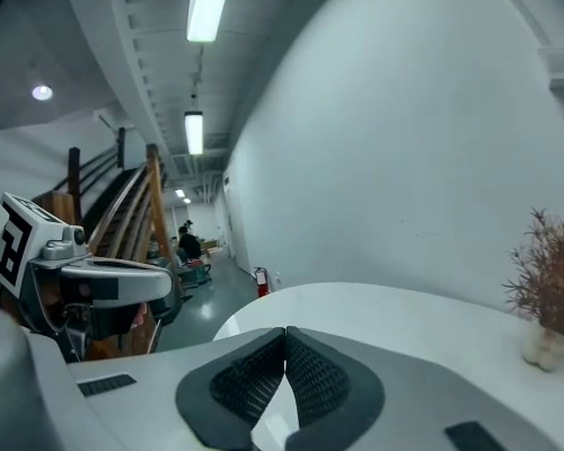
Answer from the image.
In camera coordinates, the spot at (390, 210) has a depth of 22 inches.
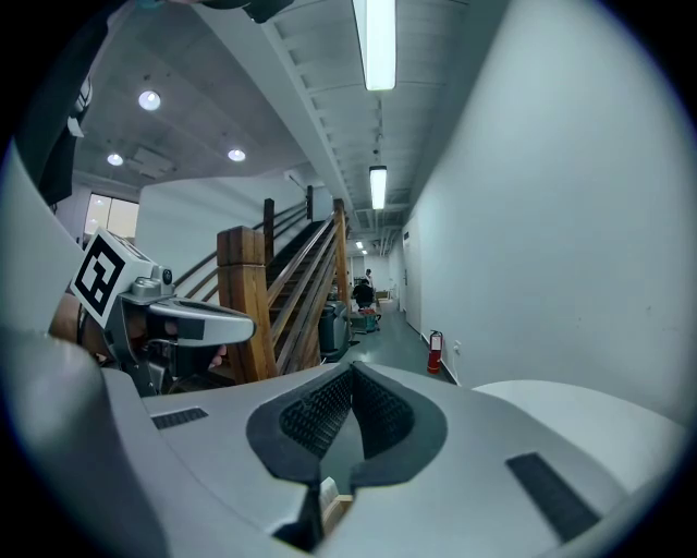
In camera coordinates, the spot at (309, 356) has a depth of 61 inches.
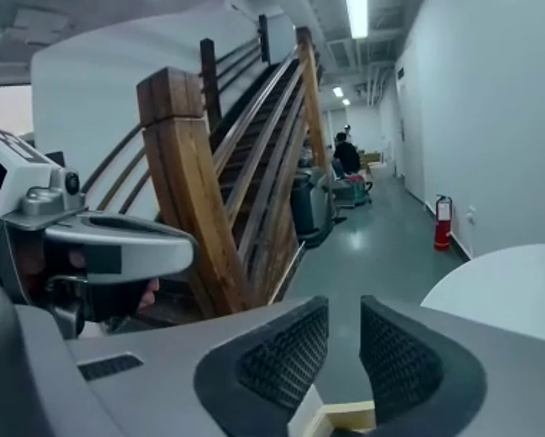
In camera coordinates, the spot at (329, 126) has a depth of 201 inches.
